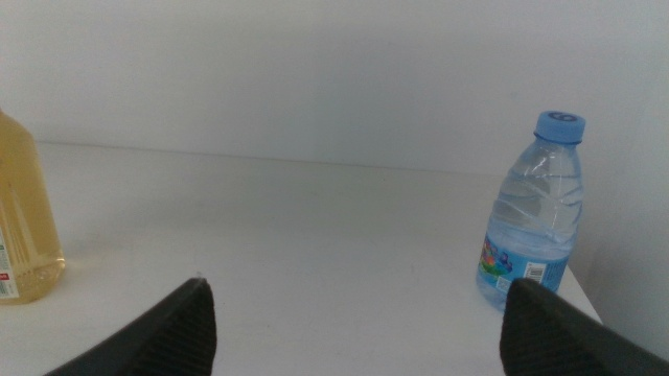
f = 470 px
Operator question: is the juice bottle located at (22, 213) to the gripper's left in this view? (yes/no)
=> yes
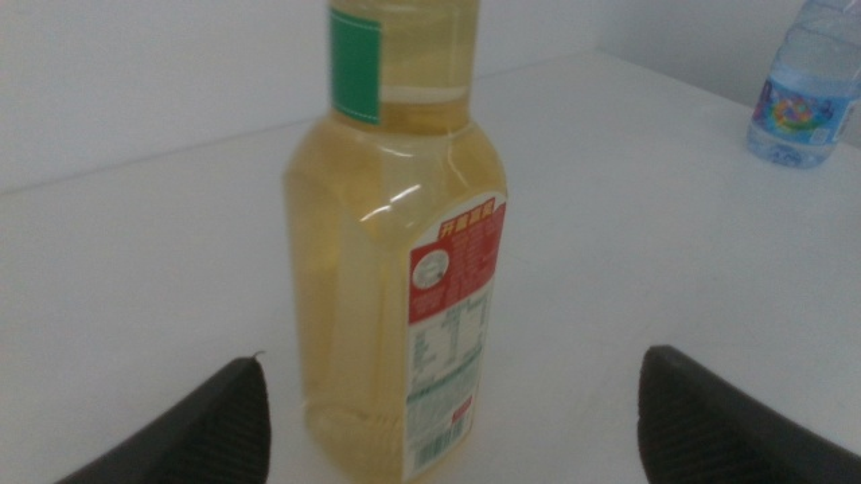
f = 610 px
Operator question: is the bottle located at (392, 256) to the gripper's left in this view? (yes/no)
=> yes
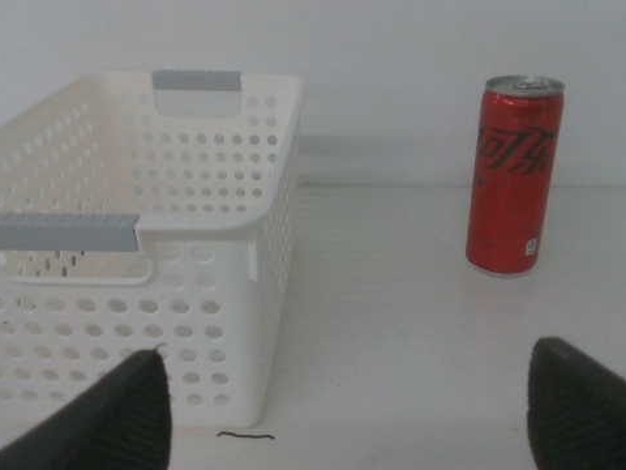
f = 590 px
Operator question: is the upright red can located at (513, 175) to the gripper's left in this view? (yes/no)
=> no
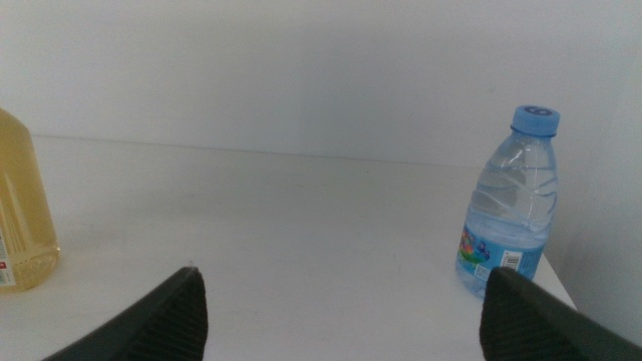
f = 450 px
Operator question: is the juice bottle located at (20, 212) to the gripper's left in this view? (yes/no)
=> yes
